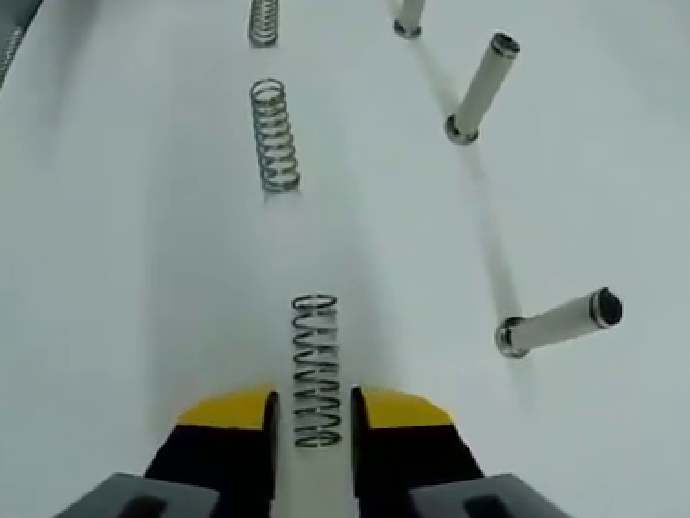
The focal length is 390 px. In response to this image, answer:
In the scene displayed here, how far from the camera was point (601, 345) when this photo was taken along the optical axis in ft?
0.472

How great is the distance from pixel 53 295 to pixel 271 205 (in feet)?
0.325

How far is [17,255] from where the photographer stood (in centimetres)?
12.7

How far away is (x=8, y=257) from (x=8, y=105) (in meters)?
0.107

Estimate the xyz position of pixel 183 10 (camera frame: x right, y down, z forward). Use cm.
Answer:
(-9.5, -15.1, 18.5)

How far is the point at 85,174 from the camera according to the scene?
0.143 metres

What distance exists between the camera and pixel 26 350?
0.115 metres

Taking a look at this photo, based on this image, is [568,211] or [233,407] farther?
[568,211]

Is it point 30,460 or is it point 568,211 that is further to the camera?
point 568,211

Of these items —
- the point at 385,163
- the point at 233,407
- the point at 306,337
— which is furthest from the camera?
the point at 385,163

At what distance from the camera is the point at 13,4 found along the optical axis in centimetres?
16.9

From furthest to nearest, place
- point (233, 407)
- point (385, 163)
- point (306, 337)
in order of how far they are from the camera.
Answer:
1. point (385, 163)
2. point (306, 337)
3. point (233, 407)

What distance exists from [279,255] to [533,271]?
10.5cm

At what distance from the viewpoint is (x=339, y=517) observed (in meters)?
0.113

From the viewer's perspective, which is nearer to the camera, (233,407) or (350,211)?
(233,407)

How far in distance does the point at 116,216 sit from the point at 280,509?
13.0cm

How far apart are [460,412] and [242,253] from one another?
0.100m

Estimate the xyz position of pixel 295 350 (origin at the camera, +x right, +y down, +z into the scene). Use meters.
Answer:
(-0.017, 0.032, 0.131)

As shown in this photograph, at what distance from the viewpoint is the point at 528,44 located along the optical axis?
0.205 m

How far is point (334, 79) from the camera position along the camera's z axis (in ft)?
0.569

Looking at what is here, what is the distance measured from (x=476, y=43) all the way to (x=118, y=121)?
20.5cm

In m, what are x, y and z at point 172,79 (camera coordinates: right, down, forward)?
(-0.085, -0.089, 0.165)

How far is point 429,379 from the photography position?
0.436 feet
